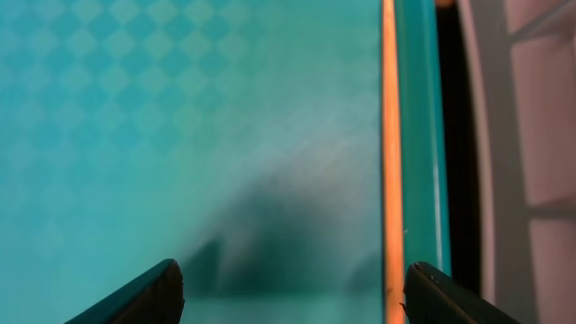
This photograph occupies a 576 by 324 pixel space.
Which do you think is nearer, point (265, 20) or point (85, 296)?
point (85, 296)

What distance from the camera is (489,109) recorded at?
104 millimetres

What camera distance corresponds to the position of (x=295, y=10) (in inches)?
6.22

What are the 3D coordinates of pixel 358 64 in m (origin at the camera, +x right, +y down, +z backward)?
(0.033, -0.046, -0.152)

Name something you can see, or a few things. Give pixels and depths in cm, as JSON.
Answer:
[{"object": "thin wooden stick", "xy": [387, 130], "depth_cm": 14.3}, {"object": "flat teal plastic tray", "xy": [126, 99], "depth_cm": 14.9}]

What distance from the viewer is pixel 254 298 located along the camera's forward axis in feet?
0.436

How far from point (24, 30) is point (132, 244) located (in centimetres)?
11.5

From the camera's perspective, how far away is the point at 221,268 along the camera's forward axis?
0.443ft

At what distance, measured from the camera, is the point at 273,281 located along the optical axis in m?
0.134

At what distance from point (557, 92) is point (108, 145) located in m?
0.164

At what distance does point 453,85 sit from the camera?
0.137m

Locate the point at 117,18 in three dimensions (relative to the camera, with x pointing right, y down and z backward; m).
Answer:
(-0.082, -0.069, -0.156)

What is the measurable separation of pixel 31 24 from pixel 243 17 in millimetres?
101

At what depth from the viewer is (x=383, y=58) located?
15.1 cm

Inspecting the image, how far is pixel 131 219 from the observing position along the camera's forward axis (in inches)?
5.46

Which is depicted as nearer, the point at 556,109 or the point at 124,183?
the point at 556,109

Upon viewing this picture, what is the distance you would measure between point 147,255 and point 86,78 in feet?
0.280

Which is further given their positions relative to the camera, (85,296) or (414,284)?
(85,296)
